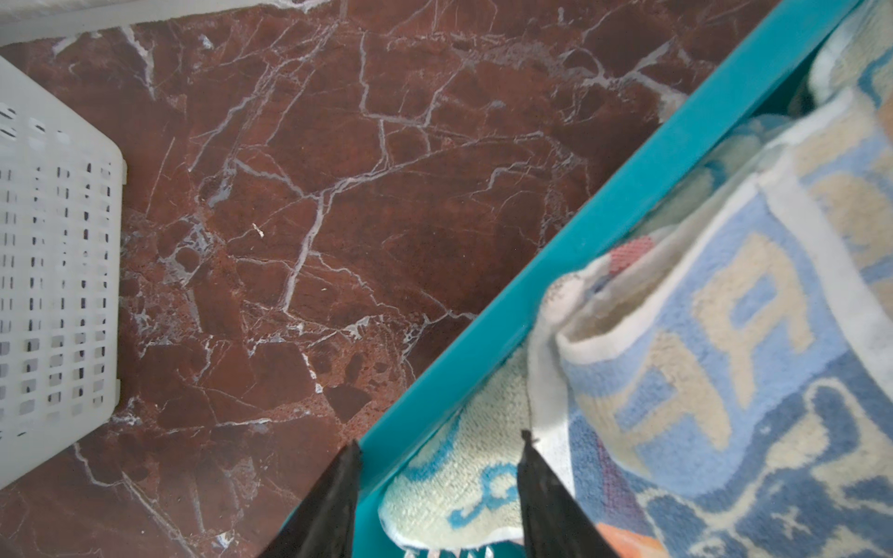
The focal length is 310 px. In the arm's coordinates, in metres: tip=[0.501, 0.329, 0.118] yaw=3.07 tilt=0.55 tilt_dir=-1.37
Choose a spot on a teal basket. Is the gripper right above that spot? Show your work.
Teal basket: at (751, 86)
Where the gripper would land: (442, 428)
Error right in the picture ≈ 0.092 m
Error up in the picture ≈ 0.101 m
Picture right, in the arm's axes = (cos(yaw), sin(yaw)) = (cos(3.07), sin(3.07)) = (-0.997, 0.072)
Picture up, in the arm's axes = (-sin(yaw), cos(yaw)) = (-0.072, -0.997)
Move = error right · picture right + error up · picture up = 0.092 · (-0.997, 0.072) + 0.101 · (-0.072, -0.997) = (-0.099, -0.094) m
New position = tip + move = (0.501, 0.329) + (-0.099, -0.094) = (0.402, 0.235) m
Length of the move = √((-0.099)² + (-0.094)²) = 0.137 m
Lined up (within 0.02 m)? 0.137 ≥ 0.02, so no
